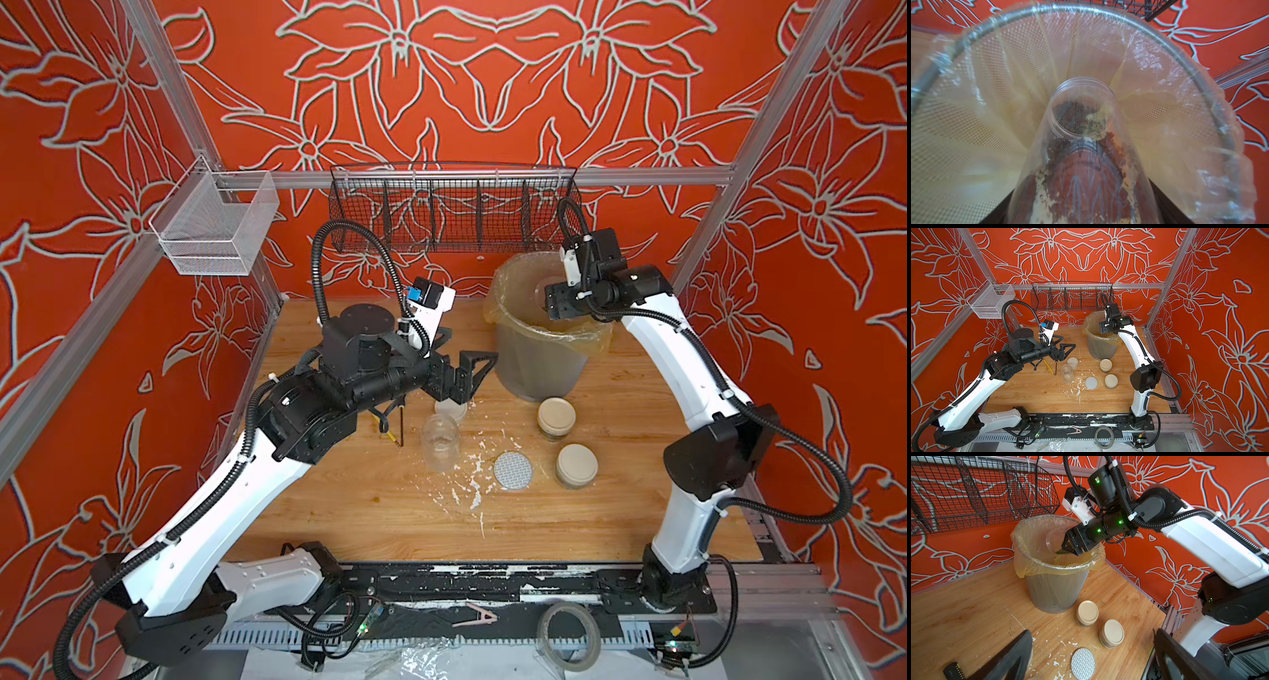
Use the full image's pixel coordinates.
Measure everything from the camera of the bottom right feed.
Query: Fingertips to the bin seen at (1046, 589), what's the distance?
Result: 33.6 centimetres
